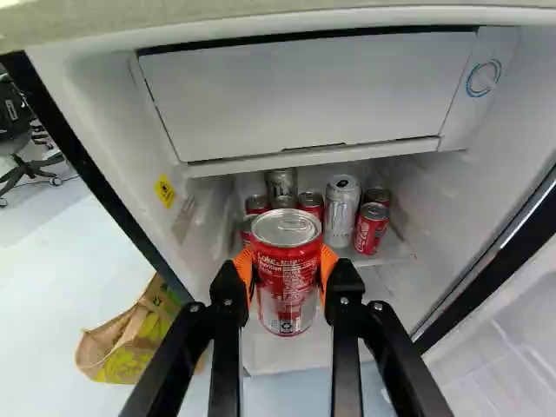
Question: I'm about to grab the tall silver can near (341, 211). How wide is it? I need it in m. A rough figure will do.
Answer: 0.06 meters

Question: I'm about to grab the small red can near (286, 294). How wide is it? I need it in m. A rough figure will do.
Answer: 0.04 meters

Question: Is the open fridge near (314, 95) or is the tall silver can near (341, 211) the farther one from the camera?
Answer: the tall silver can

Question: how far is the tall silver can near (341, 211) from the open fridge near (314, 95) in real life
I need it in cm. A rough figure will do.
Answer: 23 centimeters

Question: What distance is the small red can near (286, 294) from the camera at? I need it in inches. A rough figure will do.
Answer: 6 inches

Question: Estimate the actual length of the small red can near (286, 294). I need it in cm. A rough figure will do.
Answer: 11 centimeters

